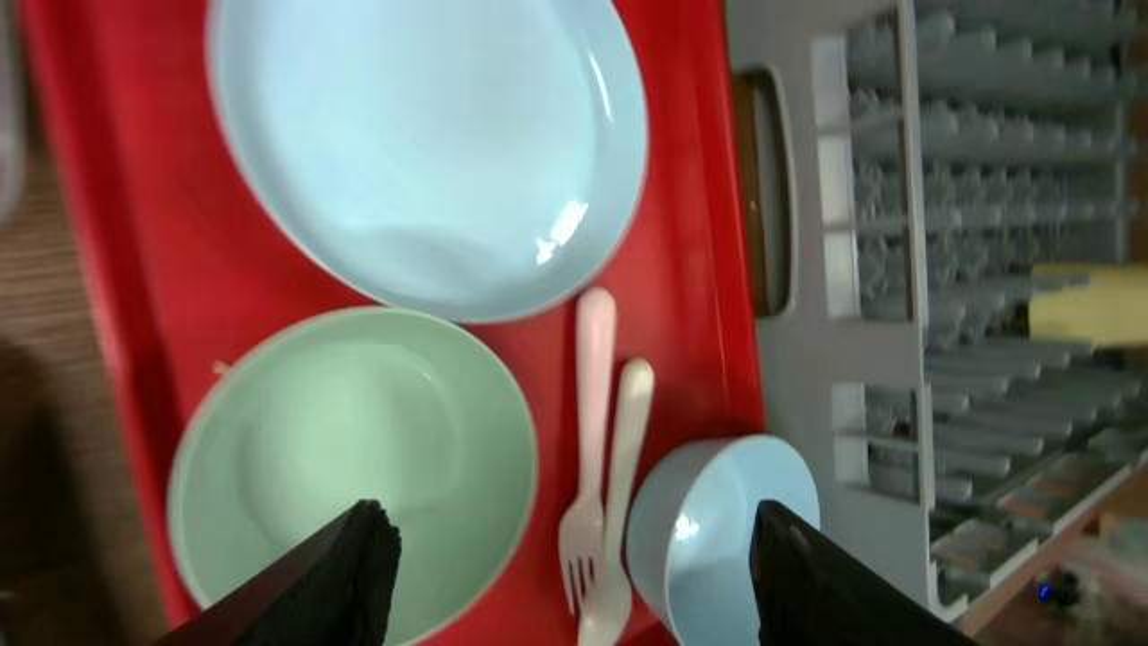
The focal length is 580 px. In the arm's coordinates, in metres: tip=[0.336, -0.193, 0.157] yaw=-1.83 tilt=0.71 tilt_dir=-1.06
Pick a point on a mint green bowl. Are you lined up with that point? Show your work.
Mint green bowl: pixel (368, 410)
Spot straight below the gripper: (357, 410)
Gap right in the picture ~ 0.004 m
Gap up in the picture ~ 0.000 m
Picture right, in the arm's axes = (cos(yaw), sin(yaw)) = (cos(-1.83), sin(-1.83)) = (-0.256, -0.967)
Picture up, in the arm's axes = (-sin(yaw), cos(yaw)) = (0.967, -0.256)
Move = gap right * picture right + gap up * picture up = 0.004 * (-0.256, -0.967) + 0.000 * (0.967, -0.256) = (-0.001, -0.004) m
New position = tip + move = (0.336, -0.193) + (-0.001, -0.004) = (0.335, -0.197) m
Length of the move = sqrt((-0.001)**2 + (-0.004)**2) = 0.004 m
Lined up (within 0.02 m)? 0.004 < 0.02, so yes
